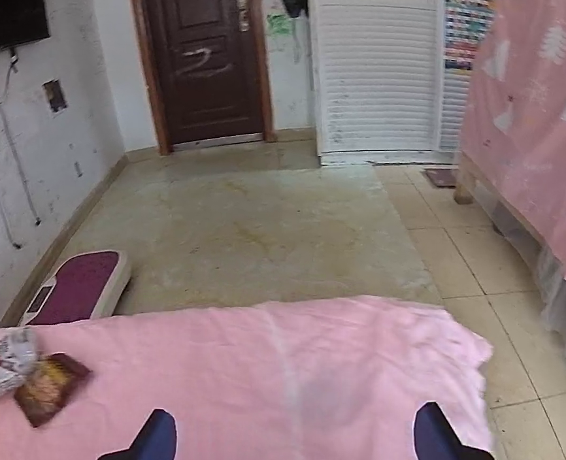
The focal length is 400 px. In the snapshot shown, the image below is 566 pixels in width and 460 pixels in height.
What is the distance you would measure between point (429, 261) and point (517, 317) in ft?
1.472

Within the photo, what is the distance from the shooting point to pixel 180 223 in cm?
204.2

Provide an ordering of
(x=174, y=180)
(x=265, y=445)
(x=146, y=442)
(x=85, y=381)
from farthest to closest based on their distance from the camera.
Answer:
(x=174, y=180) → (x=85, y=381) → (x=265, y=445) → (x=146, y=442)

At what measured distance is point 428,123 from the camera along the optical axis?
7.873ft

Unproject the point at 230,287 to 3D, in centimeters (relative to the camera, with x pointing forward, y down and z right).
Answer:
(155.8, 22.2, -20.7)

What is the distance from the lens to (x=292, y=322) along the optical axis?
0.913 feet

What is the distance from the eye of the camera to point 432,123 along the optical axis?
2.401 m

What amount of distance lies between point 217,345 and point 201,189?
2.194m

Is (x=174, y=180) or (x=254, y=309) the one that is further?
(x=174, y=180)

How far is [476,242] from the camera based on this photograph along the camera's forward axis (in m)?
1.700

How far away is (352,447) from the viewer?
0.631 feet

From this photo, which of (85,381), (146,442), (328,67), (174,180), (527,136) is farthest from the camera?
(174,180)

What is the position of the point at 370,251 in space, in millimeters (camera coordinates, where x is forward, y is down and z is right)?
(1698, 86, 377)

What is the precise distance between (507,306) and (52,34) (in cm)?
268.0

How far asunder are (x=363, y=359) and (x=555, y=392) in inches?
45.64

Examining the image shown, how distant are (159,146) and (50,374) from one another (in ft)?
9.720

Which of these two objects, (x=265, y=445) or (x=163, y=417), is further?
(x=265, y=445)

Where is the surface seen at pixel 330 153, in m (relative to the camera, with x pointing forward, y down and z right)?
(2.529, -0.492, 0.297)

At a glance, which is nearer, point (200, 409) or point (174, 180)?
point (200, 409)

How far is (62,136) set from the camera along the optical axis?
2.057 m

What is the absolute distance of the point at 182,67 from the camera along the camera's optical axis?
276.7 centimetres

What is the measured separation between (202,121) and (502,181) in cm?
218.1

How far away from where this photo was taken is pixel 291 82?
9.290 ft
